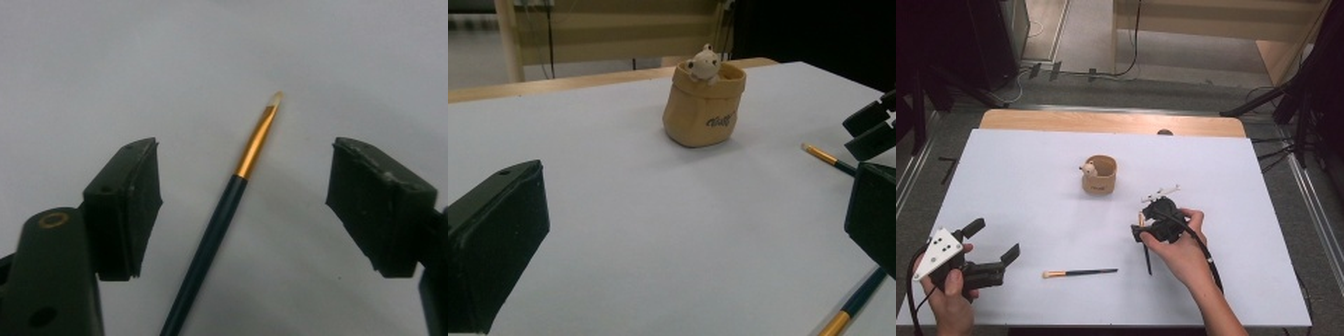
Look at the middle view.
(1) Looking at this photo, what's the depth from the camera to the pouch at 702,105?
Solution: approximately 12.2 inches
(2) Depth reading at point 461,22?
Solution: approximately 125.4 inches
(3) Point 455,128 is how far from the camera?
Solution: approximately 12.3 inches
